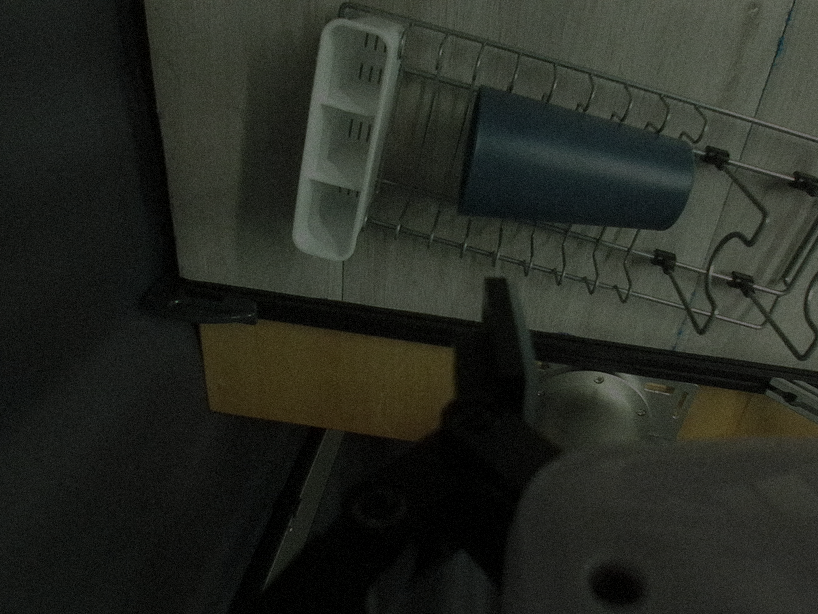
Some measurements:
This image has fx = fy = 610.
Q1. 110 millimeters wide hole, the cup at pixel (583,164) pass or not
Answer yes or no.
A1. yes

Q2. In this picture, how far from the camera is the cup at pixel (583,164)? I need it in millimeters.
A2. 399 millimeters

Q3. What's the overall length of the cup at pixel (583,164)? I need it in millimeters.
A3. 154 millimeters

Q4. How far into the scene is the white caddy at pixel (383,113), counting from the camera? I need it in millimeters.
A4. 406 millimeters

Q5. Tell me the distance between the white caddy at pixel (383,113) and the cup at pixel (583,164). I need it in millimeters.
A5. 135 millimeters

